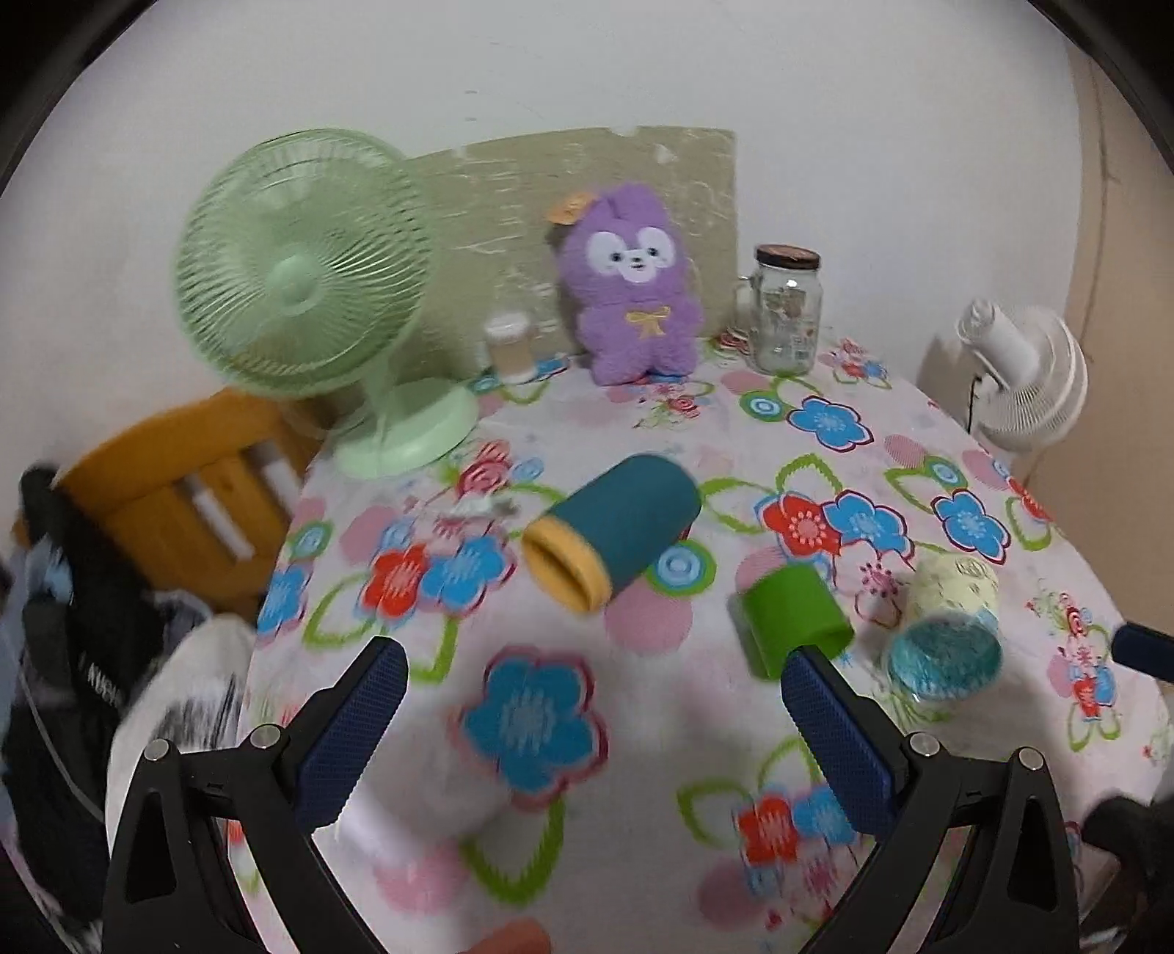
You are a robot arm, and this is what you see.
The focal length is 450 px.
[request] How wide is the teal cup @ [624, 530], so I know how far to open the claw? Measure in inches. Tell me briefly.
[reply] In reality, the teal cup @ [624, 530] is 2.5 inches wide.
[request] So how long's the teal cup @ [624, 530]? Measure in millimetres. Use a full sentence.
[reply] The span of the teal cup @ [624, 530] along its longest direction is 120 millimetres.
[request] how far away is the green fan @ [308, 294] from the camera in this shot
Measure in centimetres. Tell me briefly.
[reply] The depth of the green fan @ [308, 294] is 23.9 centimetres.
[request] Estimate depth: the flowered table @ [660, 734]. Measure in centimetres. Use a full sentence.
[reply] The flowered table @ [660, 734] appears at a camera distance of 21.4 centimetres.
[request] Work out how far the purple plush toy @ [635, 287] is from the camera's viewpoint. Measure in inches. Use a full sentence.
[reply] The distance from the camera to the purple plush toy @ [635, 287] is 16.2 inches.
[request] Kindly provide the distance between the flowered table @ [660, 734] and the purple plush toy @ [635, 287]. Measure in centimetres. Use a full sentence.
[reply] The real-world distance between the flowered table @ [660, 734] and the purple plush toy @ [635, 287] is approximately 39.5 centimetres.
